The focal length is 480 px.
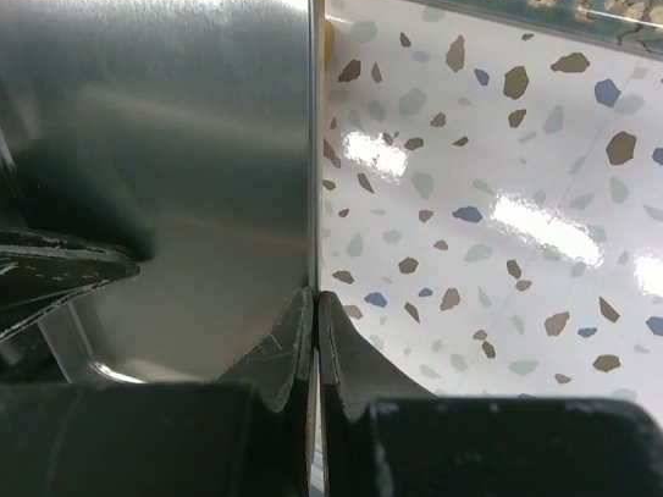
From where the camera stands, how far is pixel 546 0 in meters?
0.266

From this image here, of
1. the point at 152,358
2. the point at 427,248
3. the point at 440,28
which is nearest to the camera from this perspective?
the point at 152,358

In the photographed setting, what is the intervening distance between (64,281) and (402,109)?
0.241 m

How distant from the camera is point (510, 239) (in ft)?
1.055

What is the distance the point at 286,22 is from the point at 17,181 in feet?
0.416

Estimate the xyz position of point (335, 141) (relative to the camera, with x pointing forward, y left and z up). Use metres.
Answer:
(0.359, -0.003, 0.080)

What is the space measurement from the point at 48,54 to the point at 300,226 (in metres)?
0.093

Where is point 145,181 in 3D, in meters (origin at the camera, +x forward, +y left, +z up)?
(0.155, 0.061, 0.022)

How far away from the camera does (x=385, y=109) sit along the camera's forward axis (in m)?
0.333

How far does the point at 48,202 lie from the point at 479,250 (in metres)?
0.262

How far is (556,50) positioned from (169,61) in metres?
0.235

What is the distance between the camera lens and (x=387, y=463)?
0.031 metres

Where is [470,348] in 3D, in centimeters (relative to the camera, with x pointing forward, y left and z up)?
(36.0, -10.4, -7.5)

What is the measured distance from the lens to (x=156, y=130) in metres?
0.143

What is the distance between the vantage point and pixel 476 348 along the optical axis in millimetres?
358

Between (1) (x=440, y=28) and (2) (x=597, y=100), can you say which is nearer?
(2) (x=597, y=100)

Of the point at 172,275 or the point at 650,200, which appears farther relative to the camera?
the point at 650,200

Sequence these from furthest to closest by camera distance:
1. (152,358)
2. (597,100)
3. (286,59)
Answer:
(597,100) → (152,358) → (286,59)

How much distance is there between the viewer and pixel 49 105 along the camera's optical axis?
152 millimetres

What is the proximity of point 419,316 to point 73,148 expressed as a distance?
0.278 meters

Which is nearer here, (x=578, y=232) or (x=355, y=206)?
(x=578, y=232)

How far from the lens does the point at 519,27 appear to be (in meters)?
0.280

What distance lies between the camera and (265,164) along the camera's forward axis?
0.450 ft
